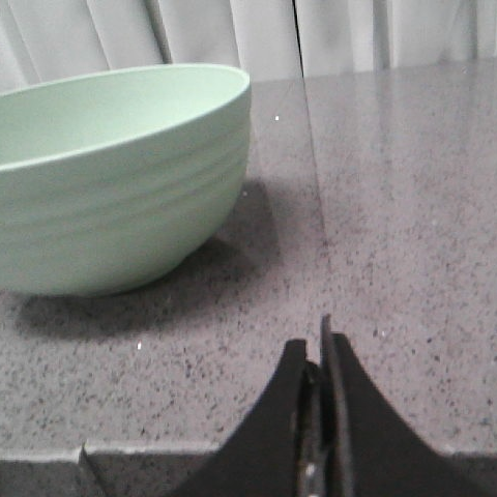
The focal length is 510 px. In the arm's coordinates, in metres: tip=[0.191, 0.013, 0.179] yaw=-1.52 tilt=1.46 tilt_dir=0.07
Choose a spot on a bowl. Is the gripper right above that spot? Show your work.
Bowl: at (112, 171)
Where the gripper would land: below the image
Gap right in the image ~ -0.080 m
Gap up in the image ~ 0.105 m
Image right, in the arm's axes = (cos(yaw), sin(yaw)) = (cos(-1.52), sin(-1.52)) = (0.051, -0.999)
Image up, in the arm's axes = (-sin(yaw), cos(yaw)) = (0.999, 0.051)
Move = gap right * image right + gap up * image up = -0.080 * (0.051, -0.999) + 0.105 * (0.999, 0.051) = (0.101, 0.085) m
Target = tip + move = (0.191, 0.013) + (0.101, 0.085) = (0.292, 0.098) m
Distance to move = sqrt(0.101**2 + 0.085**2) = 0.132 m
Lined up (within 0.02 m)? 0.132 >= 0.02, so no
